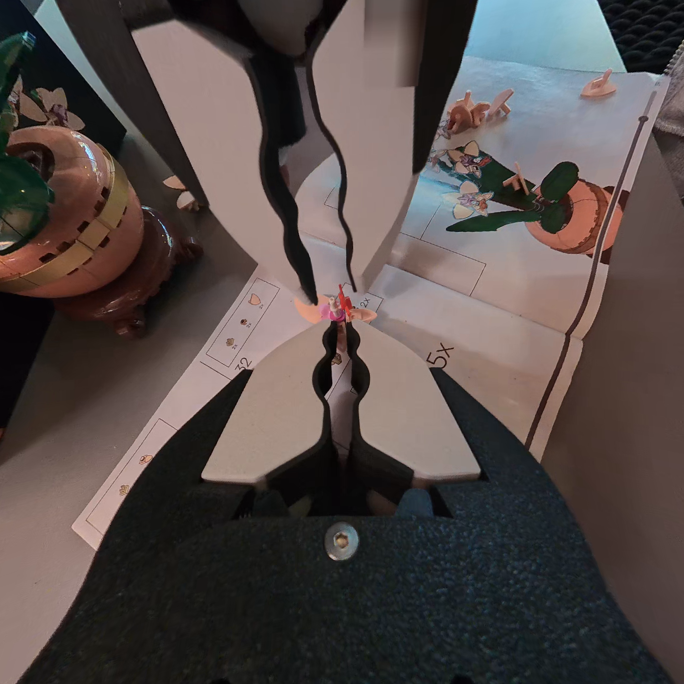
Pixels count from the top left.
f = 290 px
Between the open booklet at (455,296) and the built pot at (70,222), the greater distance from the camera belongs to the open booklet.
Between the worktop at (44,462) and the point at (399,626), the greater distance from the camera belongs to the worktop at (44,462).
Between the small flower at (338,310) and the point at (257,16), the greater distance from the camera belongs to the small flower at (338,310).
